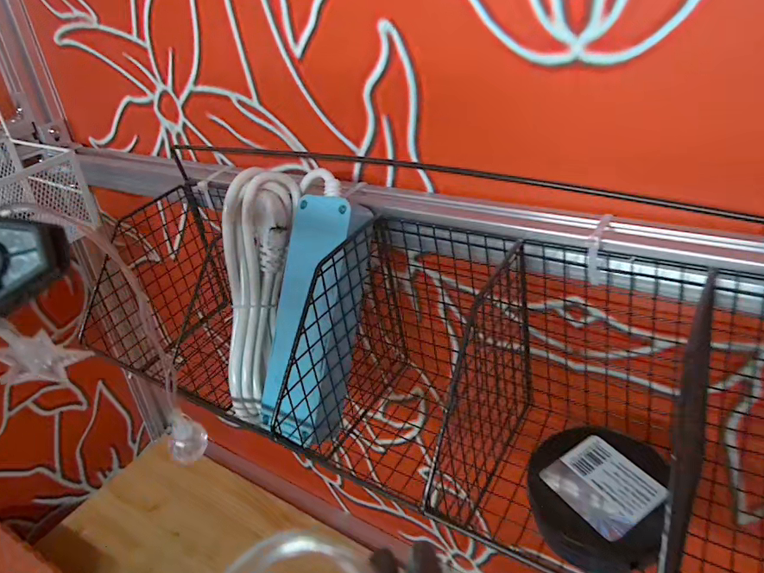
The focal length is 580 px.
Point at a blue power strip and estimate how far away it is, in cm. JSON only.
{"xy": [304, 417], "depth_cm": 39.0}
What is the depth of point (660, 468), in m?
0.34
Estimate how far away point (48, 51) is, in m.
0.64
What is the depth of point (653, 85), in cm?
32.1
